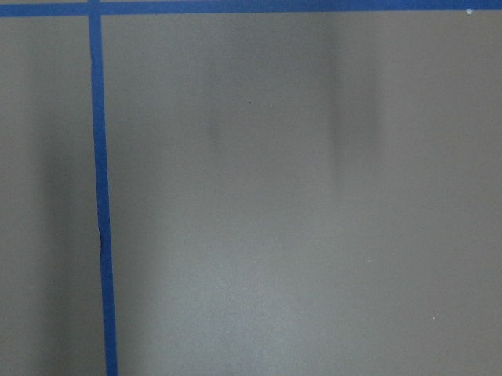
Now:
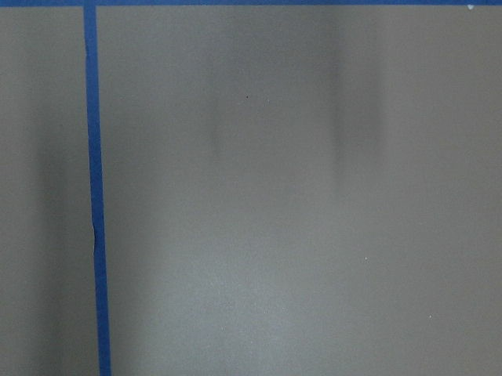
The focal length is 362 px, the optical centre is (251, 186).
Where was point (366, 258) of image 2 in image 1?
[369, 260]
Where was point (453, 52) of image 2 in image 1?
[453, 56]
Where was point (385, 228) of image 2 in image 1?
[388, 230]
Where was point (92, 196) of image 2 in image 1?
[98, 201]
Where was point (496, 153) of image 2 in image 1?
[497, 155]
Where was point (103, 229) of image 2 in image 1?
[109, 235]
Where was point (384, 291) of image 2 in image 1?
[388, 292]
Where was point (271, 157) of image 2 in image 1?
[274, 162]
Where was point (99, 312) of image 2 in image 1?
[105, 316]
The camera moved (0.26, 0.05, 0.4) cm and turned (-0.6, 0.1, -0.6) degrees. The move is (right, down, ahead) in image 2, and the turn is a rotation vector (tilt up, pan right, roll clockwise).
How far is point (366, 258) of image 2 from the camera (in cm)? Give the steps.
Same point in image 1: (369, 260)
Lens distortion: small
With the camera's turn undone = (369, 260) rotated by (0.6, -0.1, 0.6) degrees = (367, 257)
Parallax in x = 367 - 366 = 1 px, too small to triangulate
Depth by eye ≈ 31.7 cm
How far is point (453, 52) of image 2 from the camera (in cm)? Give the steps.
Same point in image 1: (453, 56)
Lens distortion: small
With the camera's turn undone = (453, 56) rotated by (0.6, -0.1, 0.6) degrees = (454, 54)
Parallax in y = 54 - 52 = 2 px, too small to triangulate
Depth by eye ≈ 30.3 cm
